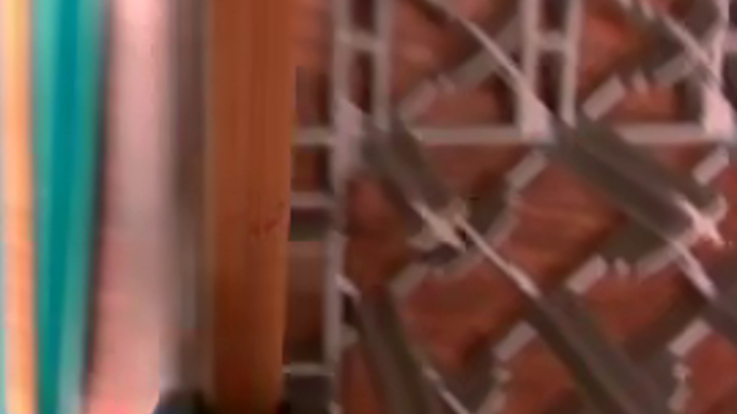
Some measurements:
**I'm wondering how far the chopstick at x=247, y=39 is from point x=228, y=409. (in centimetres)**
approx 3.7 cm

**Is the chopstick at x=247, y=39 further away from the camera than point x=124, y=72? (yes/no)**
No.

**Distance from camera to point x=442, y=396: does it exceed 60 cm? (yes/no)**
No.

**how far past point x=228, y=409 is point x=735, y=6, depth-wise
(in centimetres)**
Approximately 16.9 cm.

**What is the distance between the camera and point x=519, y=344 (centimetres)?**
About 29.0 cm from the camera.

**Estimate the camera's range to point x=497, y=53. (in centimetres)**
Somewhere near 25.5 cm.

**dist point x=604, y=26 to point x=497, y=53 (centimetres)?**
My estimate is 3.1 cm.

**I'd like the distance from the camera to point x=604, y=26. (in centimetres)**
About 25.9 cm.

